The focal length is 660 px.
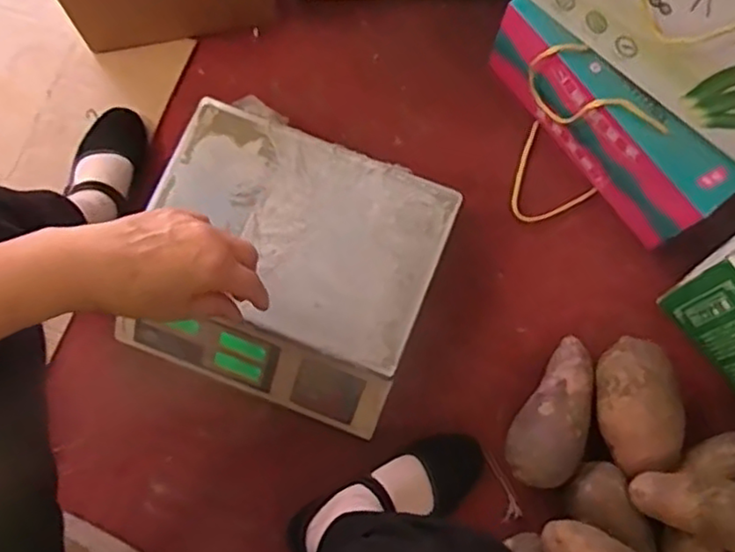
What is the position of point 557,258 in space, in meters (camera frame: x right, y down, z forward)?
(0.248, -0.022, 0.856)

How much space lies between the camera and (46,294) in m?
0.382

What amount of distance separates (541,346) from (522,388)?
0.059 metres

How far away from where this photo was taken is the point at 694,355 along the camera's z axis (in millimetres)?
791

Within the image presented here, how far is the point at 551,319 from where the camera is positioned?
838mm

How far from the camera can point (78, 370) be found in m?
0.807

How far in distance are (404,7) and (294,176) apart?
341 mm

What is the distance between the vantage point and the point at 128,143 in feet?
2.900

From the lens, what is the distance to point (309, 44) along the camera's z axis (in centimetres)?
91.8

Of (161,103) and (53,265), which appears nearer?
(53,265)

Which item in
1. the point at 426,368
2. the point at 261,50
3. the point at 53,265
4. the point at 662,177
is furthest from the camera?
the point at 261,50

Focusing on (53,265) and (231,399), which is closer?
(53,265)

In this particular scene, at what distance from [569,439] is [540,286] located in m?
0.209

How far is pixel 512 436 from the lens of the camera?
0.764 meters

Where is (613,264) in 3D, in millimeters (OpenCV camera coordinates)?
(317, -15, 847)

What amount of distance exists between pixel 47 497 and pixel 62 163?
50.5 cm

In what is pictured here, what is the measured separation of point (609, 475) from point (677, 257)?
0.945ft

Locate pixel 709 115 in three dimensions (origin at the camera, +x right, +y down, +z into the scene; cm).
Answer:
(36.7, -17.2, 70.3)

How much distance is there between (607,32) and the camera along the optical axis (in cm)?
72.8

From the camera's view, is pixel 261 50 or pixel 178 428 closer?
pixel 178 428

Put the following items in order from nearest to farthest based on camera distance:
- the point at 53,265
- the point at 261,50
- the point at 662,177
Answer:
the point at 53,265 < the point at 662,177 < the point at 261,50

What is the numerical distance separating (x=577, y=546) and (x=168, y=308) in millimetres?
498

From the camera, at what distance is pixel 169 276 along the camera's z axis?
0.408 m
